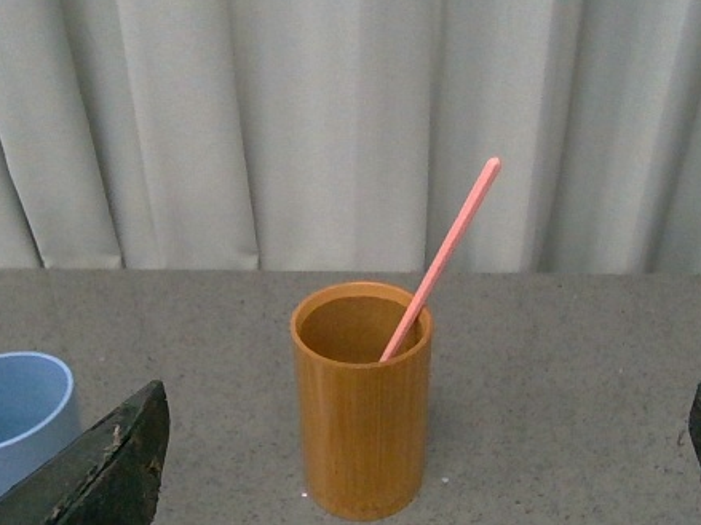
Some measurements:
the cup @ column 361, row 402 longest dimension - 5.8 in
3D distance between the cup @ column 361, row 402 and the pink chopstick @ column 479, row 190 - 5.3 in
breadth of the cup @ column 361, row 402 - 2.9 in
